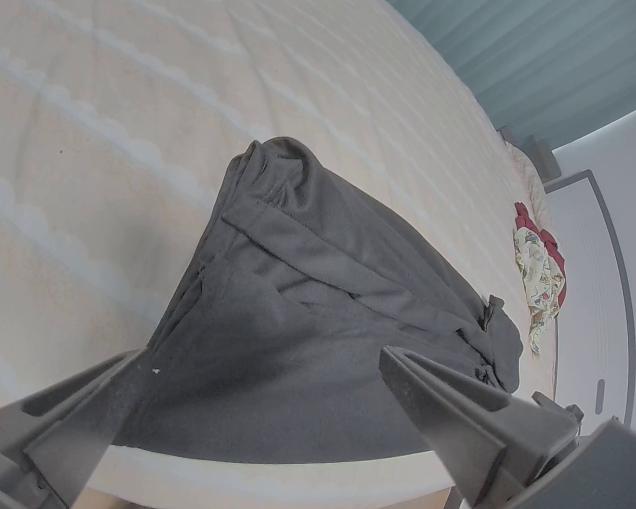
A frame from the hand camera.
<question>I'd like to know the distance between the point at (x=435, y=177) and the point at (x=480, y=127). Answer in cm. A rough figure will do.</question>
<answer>74</answer>
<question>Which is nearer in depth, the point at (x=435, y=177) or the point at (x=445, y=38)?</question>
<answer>point at (x=435, y=177)</answer>
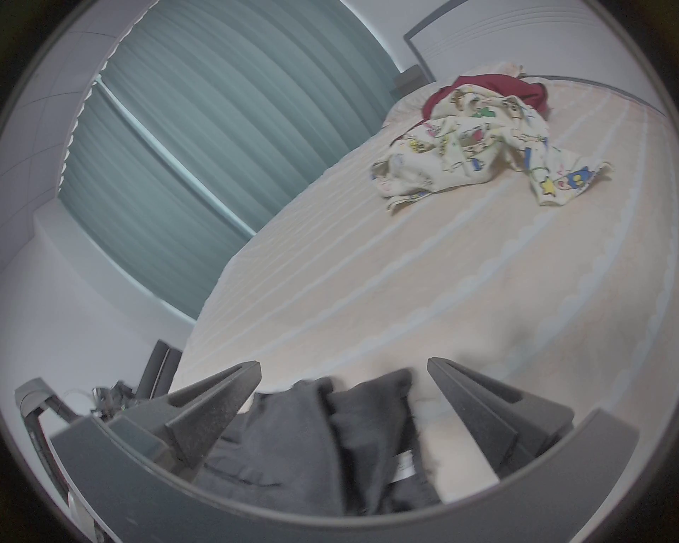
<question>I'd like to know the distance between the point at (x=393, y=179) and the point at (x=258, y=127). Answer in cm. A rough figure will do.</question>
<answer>133</answer>
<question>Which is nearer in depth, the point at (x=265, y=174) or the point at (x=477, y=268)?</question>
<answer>point at (x=477, y=268)</answer>
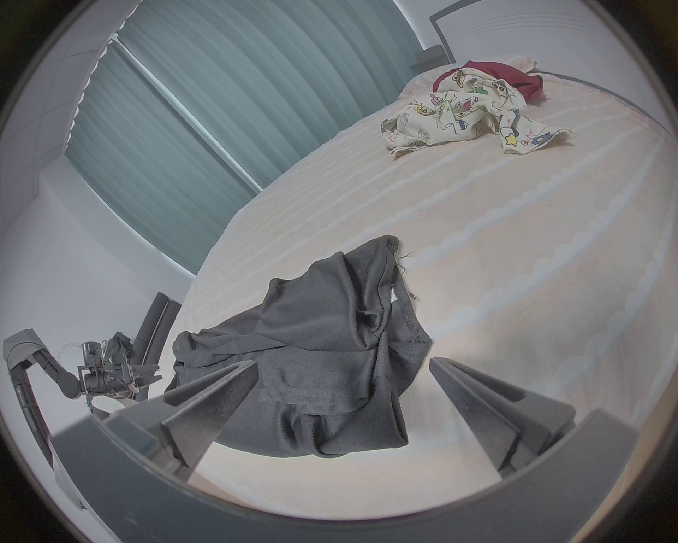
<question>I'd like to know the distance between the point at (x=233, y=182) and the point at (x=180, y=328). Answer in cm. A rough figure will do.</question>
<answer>138</answer>
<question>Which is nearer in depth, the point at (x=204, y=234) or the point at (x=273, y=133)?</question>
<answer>point at (x=273, y=133)</answer>
